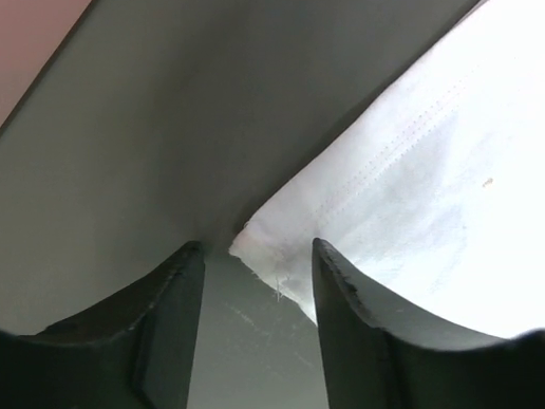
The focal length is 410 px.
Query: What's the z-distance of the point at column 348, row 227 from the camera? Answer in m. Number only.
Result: 0.152
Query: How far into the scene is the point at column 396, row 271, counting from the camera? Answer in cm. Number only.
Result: 15.9
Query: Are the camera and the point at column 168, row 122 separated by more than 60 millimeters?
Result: Yep
